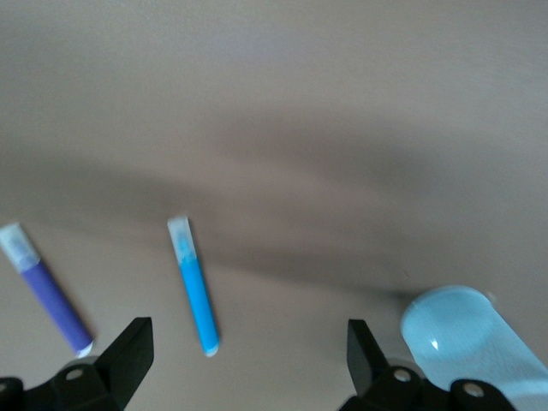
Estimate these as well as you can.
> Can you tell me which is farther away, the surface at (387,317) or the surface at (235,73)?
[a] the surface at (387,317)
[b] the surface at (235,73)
a
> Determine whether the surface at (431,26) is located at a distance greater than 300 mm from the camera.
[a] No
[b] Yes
a
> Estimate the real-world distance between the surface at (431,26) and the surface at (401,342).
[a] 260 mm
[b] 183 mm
a
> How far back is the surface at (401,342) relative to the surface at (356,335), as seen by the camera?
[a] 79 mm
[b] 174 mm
b
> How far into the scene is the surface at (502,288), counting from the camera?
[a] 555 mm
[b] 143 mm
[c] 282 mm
c
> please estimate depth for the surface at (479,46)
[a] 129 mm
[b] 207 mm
b
